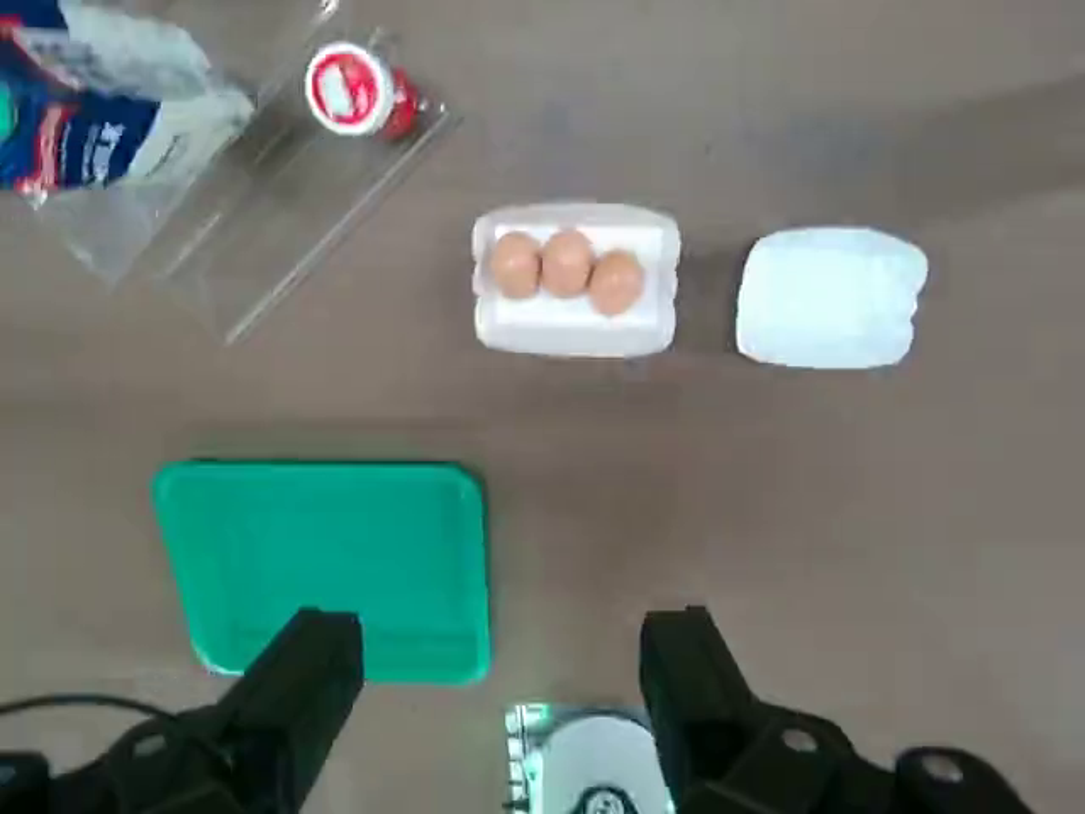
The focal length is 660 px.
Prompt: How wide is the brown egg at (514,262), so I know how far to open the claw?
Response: roughly 4.2cm

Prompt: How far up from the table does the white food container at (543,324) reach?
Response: roughly 2.9cm

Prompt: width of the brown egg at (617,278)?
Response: roughly 5.3cm

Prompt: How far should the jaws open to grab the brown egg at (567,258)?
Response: roughly 3.9cm

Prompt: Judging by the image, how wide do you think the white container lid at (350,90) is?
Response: roughly 5.8cm

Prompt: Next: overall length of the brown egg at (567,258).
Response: roughly 5.5cm

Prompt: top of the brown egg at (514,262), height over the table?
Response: roughly 3.4cm

